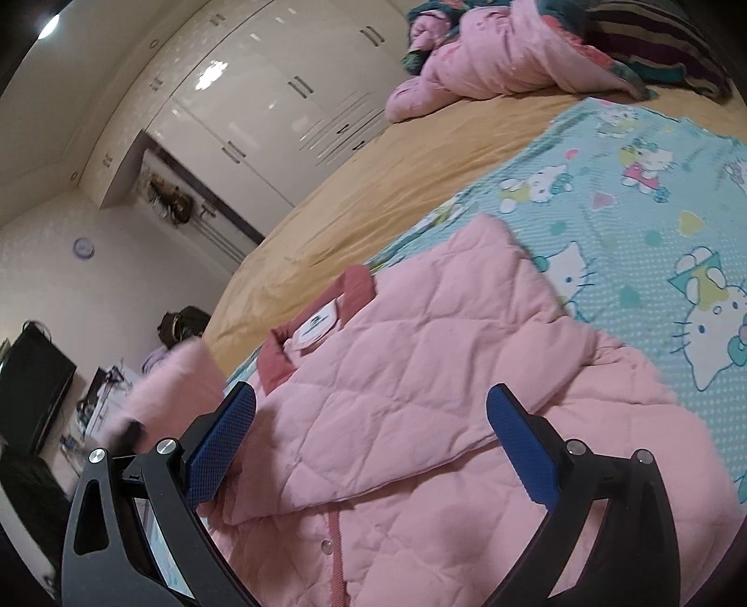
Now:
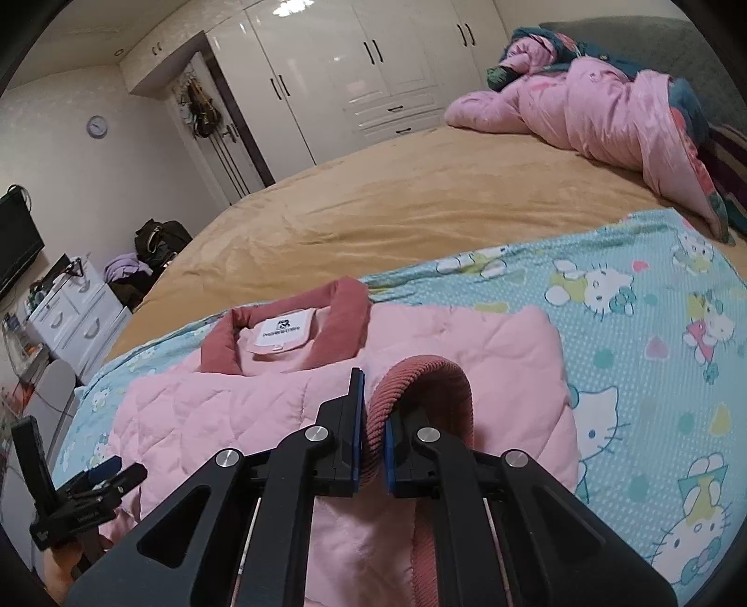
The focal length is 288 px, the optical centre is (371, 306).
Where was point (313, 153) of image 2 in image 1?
[288, 198]
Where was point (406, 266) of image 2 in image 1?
[392, 241]
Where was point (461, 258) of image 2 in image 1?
[430, 216]
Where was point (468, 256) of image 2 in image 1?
[435, 212]
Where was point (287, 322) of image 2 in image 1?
[318, 318]
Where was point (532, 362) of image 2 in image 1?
[484, 243]
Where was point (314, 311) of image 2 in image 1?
[335, 300]
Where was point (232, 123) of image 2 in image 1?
[205, 200]
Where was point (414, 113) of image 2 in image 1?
[360, 126]
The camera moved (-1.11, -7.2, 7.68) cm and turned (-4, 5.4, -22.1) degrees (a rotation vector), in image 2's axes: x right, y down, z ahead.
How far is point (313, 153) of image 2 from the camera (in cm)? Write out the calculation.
Match in image 1: (288, 198)
Lens distortion: too large to triangulate
Depth ≈ 214.6 cm
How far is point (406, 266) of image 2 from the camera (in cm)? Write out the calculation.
Match in image 1: (392, 241)
Lens distortion: small
Corrected for the turn = (392, 241) rotated by (4, -5.4, 22.1) degrees = (393, 228)
Shift in y = 228 - 266 = -38 px
Pixels from centre = 228 - 306 = -78 px
Depth = (focal length · move down - pixels from centre · move ahead) / shift = (288 · (-7.2) - (-78) · 7.68) / (-38) = (-2073.6 - (-599.04)) / (-38) = -1474.56 / (-38) = 38.8 cm
